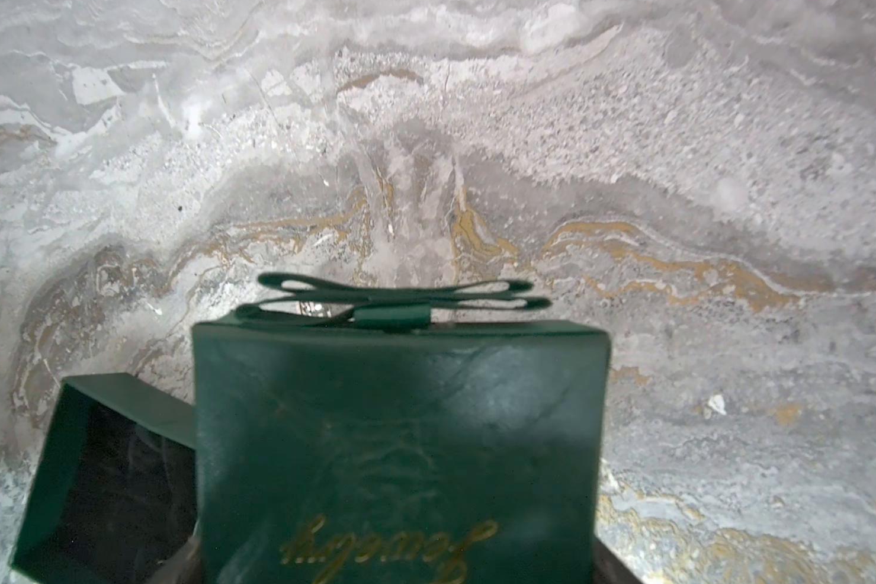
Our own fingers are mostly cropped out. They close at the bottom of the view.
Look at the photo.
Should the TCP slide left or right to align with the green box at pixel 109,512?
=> left
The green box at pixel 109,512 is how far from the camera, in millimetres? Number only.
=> 184
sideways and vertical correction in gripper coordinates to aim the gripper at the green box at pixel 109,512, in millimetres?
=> 134 left, 67 down
